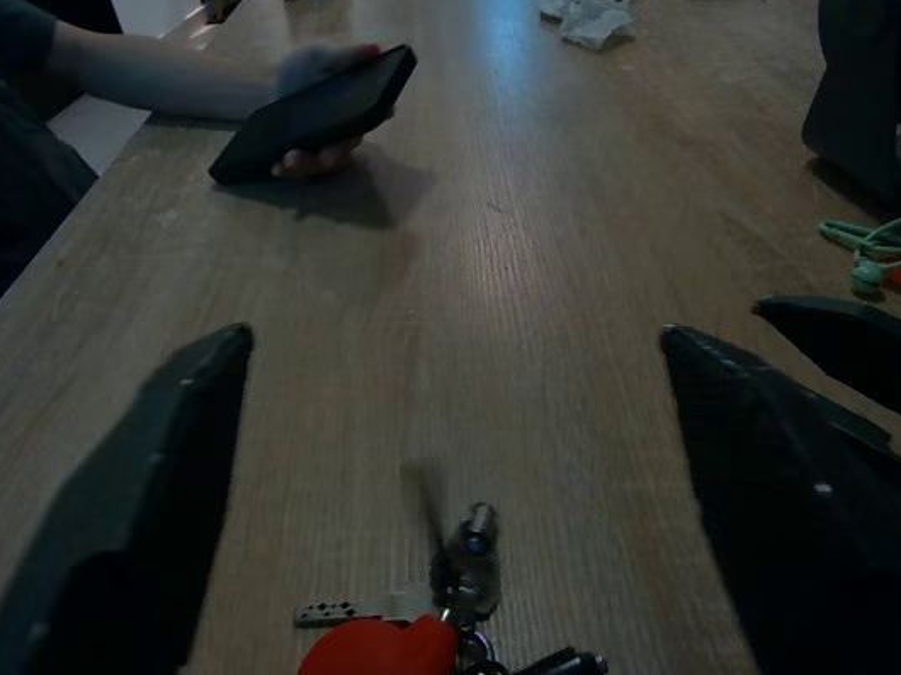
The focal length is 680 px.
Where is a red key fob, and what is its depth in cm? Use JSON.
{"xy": [368, 645], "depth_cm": 17.8}
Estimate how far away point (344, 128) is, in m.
0.394
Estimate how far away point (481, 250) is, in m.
0.367
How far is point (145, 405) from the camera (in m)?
0.082
